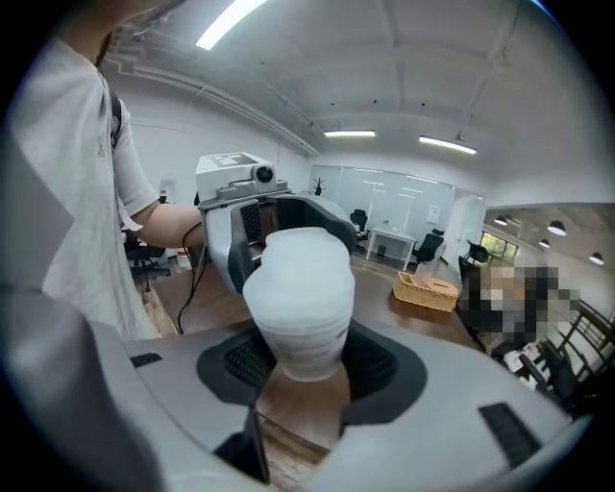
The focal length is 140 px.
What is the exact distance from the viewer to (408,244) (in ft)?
11.22

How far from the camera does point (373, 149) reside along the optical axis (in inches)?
135.90

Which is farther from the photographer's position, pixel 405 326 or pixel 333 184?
pixel 333 184

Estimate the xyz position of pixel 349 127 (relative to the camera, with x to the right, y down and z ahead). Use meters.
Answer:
(1.073, -3.421, 3.378)

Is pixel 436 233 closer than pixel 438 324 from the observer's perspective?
No

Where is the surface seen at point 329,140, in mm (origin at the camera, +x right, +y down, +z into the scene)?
(561, -3416, 4031)

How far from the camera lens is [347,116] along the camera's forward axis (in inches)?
112.23

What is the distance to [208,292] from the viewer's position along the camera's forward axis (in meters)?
0.47

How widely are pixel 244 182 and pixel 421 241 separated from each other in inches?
170.34

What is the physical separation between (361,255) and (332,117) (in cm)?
371.9

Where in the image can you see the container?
(298, 287)

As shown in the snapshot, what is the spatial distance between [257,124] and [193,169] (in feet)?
6.03

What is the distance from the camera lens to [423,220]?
10.456 feet

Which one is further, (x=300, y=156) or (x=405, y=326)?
(x=300, y=156)

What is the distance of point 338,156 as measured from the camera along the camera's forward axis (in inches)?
157.57

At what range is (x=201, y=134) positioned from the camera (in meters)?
1.82

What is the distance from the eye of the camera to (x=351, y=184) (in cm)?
398.9

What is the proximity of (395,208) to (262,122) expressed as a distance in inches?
148.67
